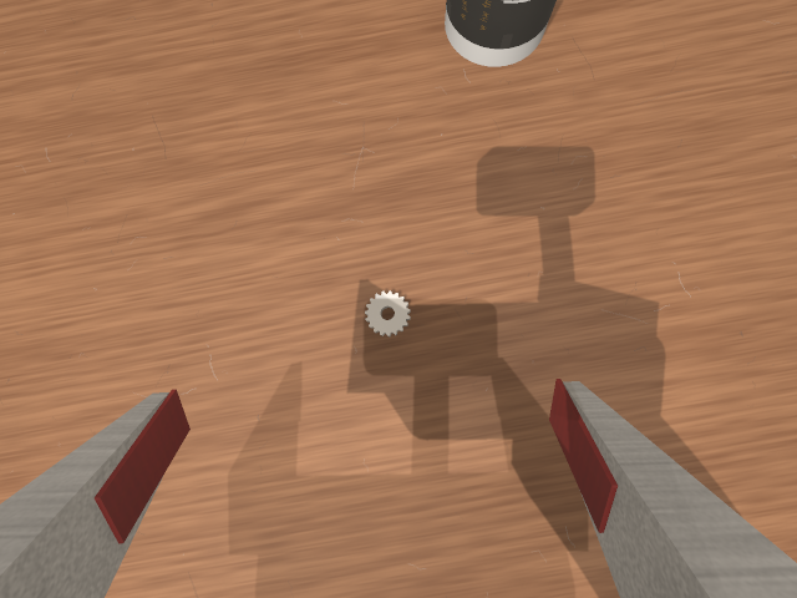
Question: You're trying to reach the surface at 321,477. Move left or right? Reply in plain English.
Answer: Relative to the end effector, the surface at 321,477 falls on the left.

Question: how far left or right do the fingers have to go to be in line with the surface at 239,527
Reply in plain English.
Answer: The left/right displacement of the surface at 239,527 relative to the tool tip is 7.8 centimeters to the left.

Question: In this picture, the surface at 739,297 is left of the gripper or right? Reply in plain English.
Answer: To bring the tool in line with the surface at 739,297, nudge it right.

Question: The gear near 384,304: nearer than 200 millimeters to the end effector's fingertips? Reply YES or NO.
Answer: YES.

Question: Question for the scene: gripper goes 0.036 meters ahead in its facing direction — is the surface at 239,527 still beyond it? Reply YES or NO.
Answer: YES.

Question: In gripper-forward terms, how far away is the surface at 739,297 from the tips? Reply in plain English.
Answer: Along the tool axis, the surface at 739,297 sits beyond the tool tip by 12.9 centimeters.

